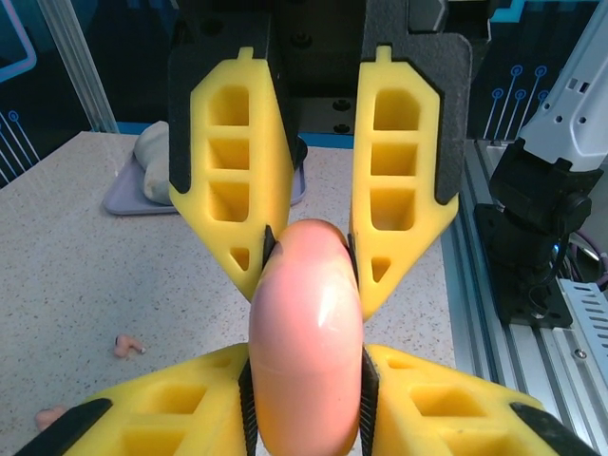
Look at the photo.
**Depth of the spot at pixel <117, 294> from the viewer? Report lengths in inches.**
17.0 in.

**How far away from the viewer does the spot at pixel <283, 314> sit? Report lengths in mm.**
62 mm.

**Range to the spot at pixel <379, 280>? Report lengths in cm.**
8.9 cm.

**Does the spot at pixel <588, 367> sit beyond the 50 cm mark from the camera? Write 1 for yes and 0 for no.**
0

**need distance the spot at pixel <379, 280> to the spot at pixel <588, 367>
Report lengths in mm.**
378 mm.

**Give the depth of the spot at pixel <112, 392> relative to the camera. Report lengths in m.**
0.063 m.

